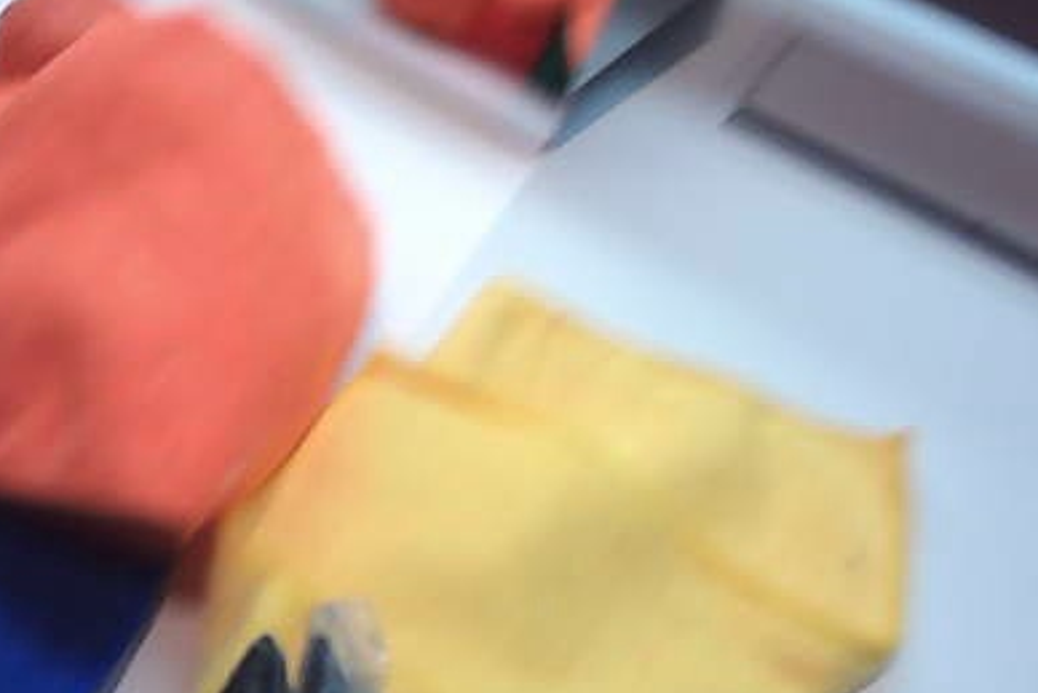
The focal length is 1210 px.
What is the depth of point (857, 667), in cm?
37.6
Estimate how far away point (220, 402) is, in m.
0.349
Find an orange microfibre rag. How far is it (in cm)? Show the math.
Pixel: (132, 263)
Edge pixels: (52, 506), (213, 24)
Span in the image = √((213 − 52)² + (506 − 24)²) = 508 px
Physical span ≈ 15.7 cm
Distance from the camera = focal length × physical span / span in the image = 1210 × 15.7 / 508 = 37.4 cm
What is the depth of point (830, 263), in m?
0.523
